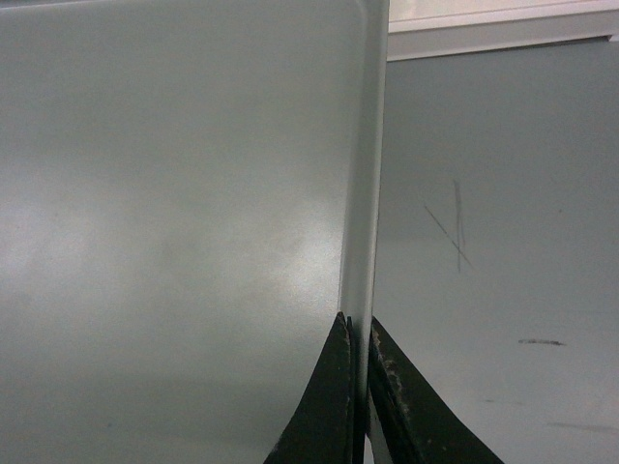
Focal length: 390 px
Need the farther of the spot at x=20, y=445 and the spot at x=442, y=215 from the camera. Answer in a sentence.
Of the spot at x=20, y=445 and the spot at x=442, y=215, the more distant from the viewpoint is the spot at x=442, y=215.

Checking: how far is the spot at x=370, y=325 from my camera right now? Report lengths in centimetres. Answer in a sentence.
The spot at x=370, y=325 sits 8.9 centimeters from the camera.

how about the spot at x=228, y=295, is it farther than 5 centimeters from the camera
Yes.

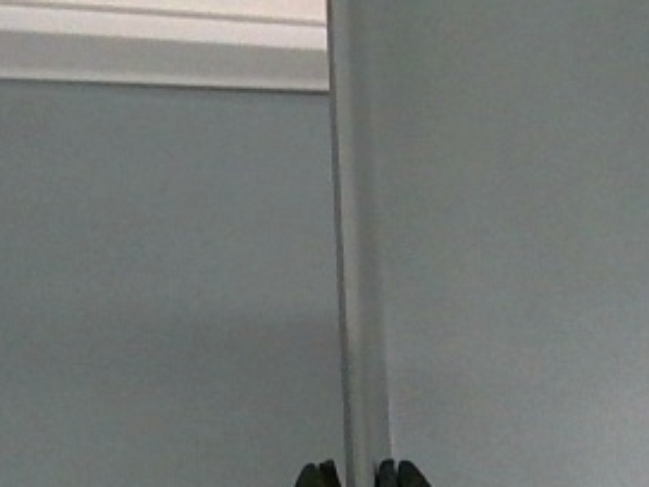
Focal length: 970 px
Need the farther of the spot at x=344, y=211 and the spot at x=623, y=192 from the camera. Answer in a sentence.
Of the spot at x=344, y=211 and the spot at x=623, y=192, the more distant from the viewpoint is the spot at x=623, y=192.

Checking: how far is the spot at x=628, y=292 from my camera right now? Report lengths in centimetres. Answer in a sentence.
The spot at x=628, y=292 sits 12.2 centimeters from the camera.

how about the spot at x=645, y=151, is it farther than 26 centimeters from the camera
No.

